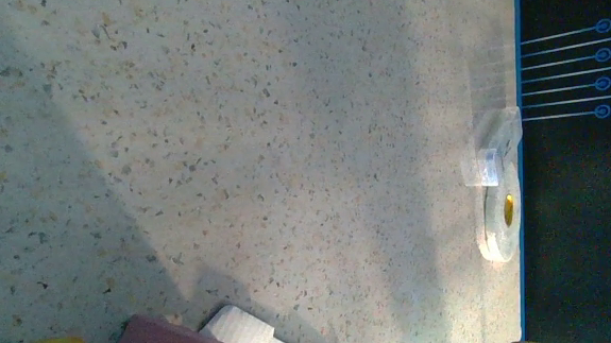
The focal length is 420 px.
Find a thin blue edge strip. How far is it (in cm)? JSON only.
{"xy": [516, 17], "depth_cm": 57.9}
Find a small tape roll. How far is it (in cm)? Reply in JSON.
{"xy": [503, 200], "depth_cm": 48.6}
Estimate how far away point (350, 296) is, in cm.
26.5
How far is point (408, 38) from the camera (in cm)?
31.7
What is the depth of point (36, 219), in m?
0.130
